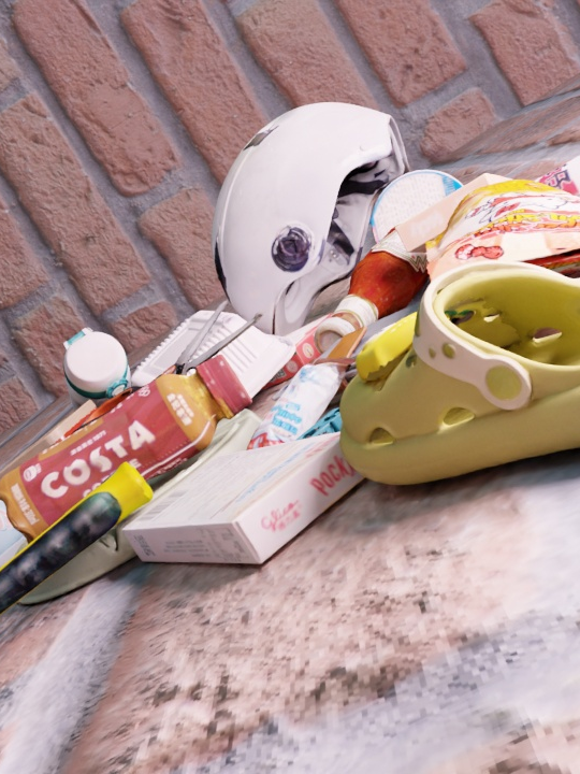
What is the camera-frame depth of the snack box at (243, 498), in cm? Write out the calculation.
Opposite edges: (148, 561), (340, 434)
Real size across the view ≈ 12.8 cm
Size in pixels = √((340 - 148)² + (561 - 434)²) = 230 px
Focal length ≈ 990 px
Depth = focal length · real size / size in pixels = 990 · 12.8 / 230 = 55.1 cm
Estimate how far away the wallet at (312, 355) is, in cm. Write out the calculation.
Opposite edges: (267, 387), (419, 301)
Real size across the view ≈ 12.3 cm
Size in pixels = √((419 - 267)² + (387 - 301)²) = 175 px
Depth = focal length · real size / size in pixels = 990 · 12.3 / 175 = 69.6 cm
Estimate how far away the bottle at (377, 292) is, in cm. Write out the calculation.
Opposite edges: (417, 251), (321, 355)
Real size across the view ≈ 12.3 cm
Size in pixels = √((417 - 321)² + (355 - 251)²) = 142 px
Depth = focal length · real size / size in pixels = 990 · 12.3 / 142 = 85.8 cm
